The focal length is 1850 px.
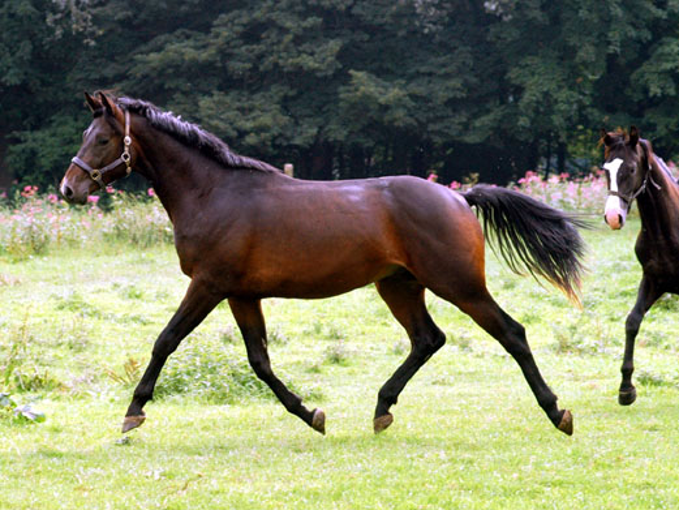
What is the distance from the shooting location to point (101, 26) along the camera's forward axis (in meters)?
72.2

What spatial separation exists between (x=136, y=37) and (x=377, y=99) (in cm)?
1268

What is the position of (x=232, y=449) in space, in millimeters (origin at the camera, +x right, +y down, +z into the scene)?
(-721, 1310, 12485)

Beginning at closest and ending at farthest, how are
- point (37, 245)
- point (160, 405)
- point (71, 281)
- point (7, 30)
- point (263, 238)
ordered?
point (263, 238), point (160, 405), point (71, 281), point (37, 245), point (7, 30)

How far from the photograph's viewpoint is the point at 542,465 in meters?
11.2

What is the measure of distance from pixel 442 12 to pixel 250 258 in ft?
203

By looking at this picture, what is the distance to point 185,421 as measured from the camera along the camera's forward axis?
14475mm

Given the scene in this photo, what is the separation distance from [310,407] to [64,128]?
57303mm

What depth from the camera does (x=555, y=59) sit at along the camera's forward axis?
234ft

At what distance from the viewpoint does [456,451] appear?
12.0 metres

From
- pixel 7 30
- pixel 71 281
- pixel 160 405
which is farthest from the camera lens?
pixel 7 30

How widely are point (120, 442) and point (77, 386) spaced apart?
4937mm

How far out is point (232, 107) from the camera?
6780 cm

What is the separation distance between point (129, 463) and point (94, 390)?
603cm

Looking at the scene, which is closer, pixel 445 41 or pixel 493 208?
pixel 493 208

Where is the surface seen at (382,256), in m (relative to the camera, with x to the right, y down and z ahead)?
(0.30, 0.01, 12.83)

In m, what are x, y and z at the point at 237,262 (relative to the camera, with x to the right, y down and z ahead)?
(-0.70, 0.05, 12.70)

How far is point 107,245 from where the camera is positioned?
124ft

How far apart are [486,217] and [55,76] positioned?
64218 mm

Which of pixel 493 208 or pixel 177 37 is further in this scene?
pixel 177 37

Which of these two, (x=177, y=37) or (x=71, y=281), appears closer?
(x=71, y=281)

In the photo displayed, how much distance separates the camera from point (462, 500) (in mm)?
9712

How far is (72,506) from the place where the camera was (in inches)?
381
